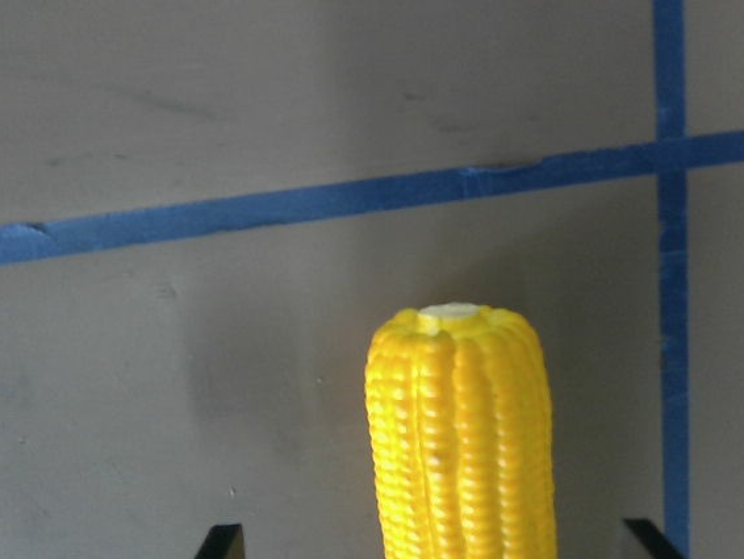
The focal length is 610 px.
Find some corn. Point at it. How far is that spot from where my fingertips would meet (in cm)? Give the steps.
Where the fingertips would meet: pixel (425, 536), depth ≈ 16.0 cm
Corn: pixel (458, 393), depth ≈ 14.6 cm
Ahead = object depth - fingertip depth = 14.6 - 16.0 = -1.4 cm
Right of the fingertips ≈ 0.7 cm
Down from the fingertips ≈ -3.9 cm
Distance = √(ahead² + right² + down²) = √((-1.4)² + 0.7² + (-3.9)²) = 4.2 cm
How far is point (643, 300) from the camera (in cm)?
19.8
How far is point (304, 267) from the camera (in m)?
0.182
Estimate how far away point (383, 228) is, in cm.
18.2
